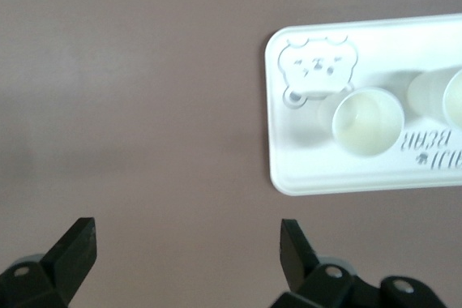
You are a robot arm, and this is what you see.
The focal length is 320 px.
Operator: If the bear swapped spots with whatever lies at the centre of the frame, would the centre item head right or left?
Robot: right
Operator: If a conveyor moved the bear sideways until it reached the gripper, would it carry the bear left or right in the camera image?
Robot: left
